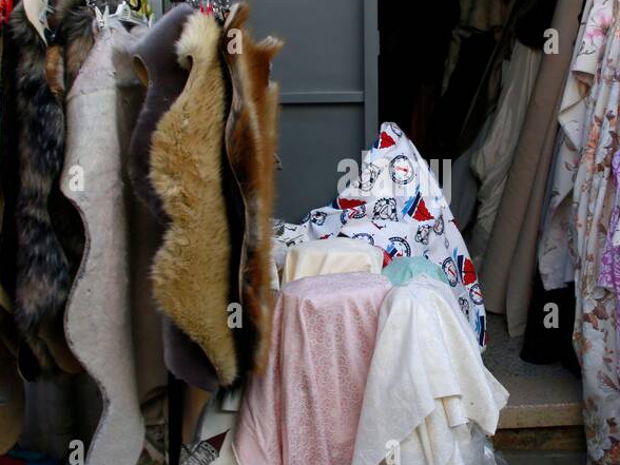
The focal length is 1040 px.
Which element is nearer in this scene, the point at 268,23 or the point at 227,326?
the point at 227,326

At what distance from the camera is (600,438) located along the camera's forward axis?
413 centimetres

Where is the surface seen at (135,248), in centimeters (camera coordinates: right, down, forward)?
(-54, 5, 327)

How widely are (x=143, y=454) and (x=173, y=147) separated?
1397 mm

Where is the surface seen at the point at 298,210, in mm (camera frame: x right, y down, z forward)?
(-46, -98, 4605)

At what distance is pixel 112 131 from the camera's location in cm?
312

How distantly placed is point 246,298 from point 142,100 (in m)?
0.67

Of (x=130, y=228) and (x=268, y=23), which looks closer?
(x=130, y=228)

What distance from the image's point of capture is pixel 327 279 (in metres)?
3.68

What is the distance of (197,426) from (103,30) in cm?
132

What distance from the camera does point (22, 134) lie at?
3086 mm

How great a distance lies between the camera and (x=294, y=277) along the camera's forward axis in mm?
3797

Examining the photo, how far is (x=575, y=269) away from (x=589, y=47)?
984 mm

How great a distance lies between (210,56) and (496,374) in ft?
7.76

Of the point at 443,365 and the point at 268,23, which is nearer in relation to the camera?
the point at 443,365

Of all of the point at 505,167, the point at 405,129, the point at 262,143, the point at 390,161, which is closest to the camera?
the point at 262,143

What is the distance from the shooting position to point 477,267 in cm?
550

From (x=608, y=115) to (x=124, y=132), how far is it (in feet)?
7.01

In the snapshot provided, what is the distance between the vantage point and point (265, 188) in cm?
314

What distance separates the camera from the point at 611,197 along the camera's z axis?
165 inches

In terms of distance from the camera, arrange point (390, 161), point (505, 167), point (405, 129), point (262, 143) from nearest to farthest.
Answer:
point (262, 143), point (390, 161), point (505, 167), point (405, 129)

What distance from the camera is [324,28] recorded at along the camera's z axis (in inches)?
177

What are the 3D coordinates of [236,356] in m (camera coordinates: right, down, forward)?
(-0.22, 0.38, 3.21)
